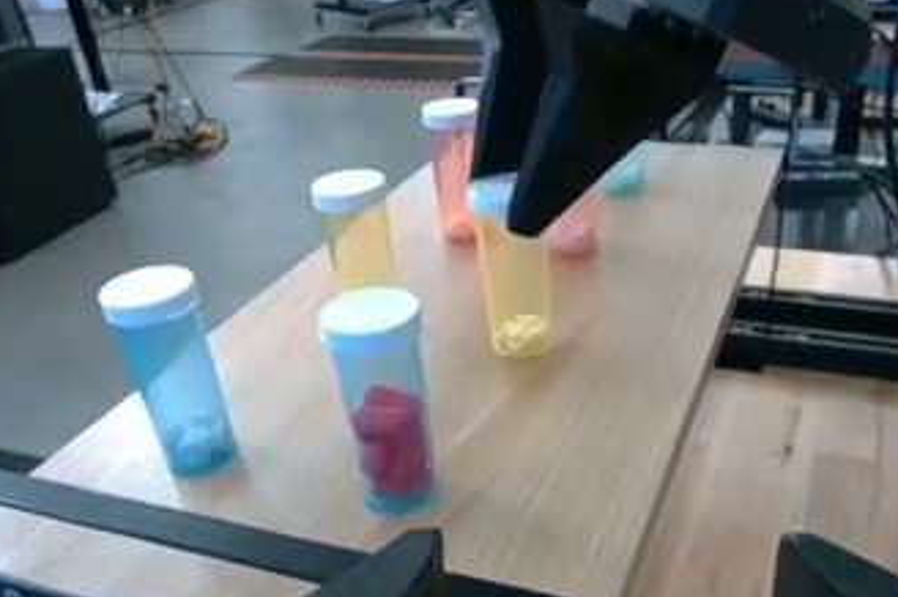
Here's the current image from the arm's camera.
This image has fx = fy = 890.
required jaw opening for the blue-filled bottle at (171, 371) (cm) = 2
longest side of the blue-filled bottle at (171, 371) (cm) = 6
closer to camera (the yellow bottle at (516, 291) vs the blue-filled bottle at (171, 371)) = blue-filled bottle
